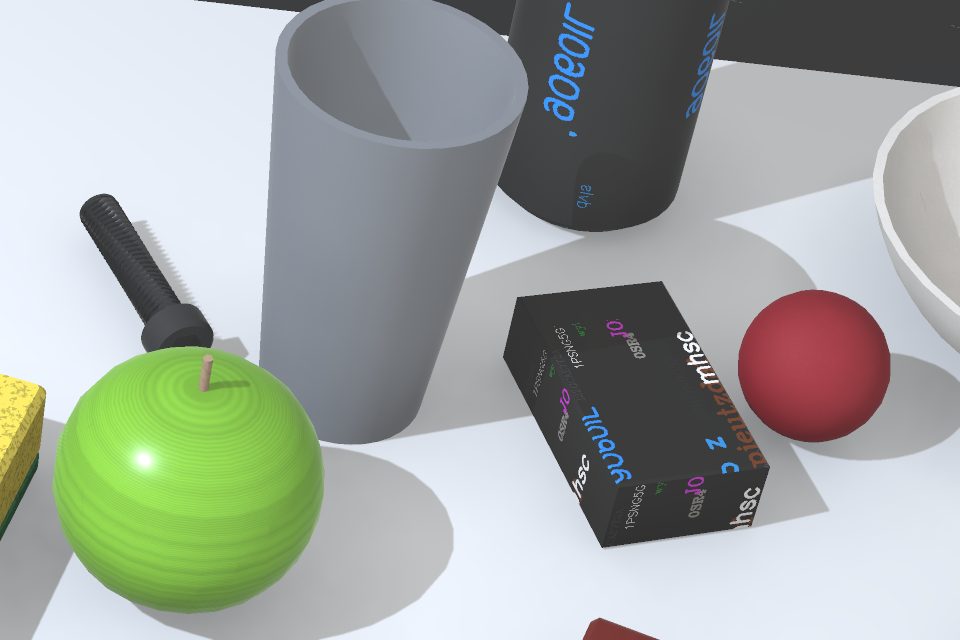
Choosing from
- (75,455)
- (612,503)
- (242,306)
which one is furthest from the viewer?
(242,306)

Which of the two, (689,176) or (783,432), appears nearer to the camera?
(783,432)

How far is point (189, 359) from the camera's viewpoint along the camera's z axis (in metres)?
0.802

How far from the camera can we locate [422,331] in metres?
0.855

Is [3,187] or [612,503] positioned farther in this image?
[3,187]

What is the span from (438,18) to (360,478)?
12.6 centimetres

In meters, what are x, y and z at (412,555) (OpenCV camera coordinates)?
(-0.018, 0.062, 0.852)

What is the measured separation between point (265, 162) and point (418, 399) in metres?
0.117

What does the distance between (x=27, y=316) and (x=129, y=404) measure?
0.115 metres

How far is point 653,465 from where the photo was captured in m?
0.858

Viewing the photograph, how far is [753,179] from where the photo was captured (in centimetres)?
100.1

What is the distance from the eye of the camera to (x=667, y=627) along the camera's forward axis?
2.782 feet

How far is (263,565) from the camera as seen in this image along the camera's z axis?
31.29 inches

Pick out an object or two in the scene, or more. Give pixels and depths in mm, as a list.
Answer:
- cup (377,200): 813 mm
- ball (814,366): 884 mm

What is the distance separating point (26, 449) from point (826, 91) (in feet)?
1.089

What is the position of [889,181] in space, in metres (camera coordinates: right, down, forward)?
(0.121, -0.041, 0.953)

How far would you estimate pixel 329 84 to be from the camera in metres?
0.855

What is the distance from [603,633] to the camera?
81.9cm
